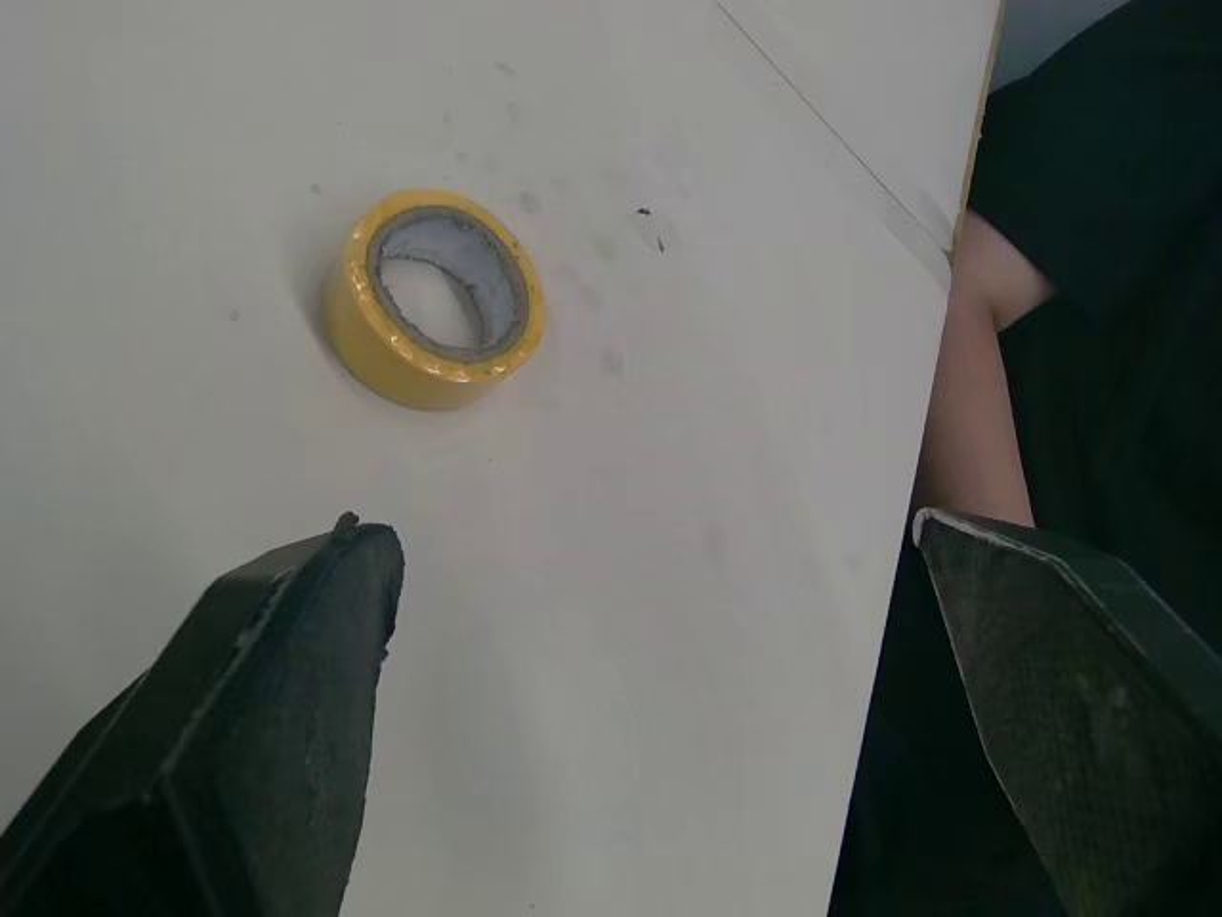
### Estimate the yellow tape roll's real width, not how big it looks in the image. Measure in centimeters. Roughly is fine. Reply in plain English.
It's about 4 cm across.

